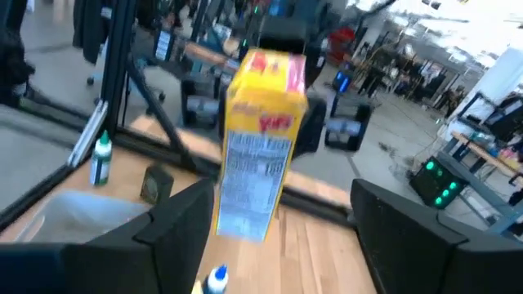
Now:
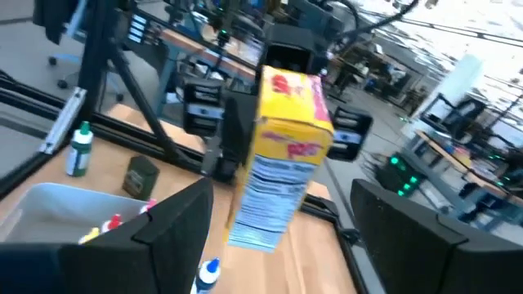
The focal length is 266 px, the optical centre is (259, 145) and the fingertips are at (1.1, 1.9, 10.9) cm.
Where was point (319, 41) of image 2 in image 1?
[312, 30]
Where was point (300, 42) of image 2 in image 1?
[292, 32]
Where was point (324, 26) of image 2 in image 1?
[317, 16]
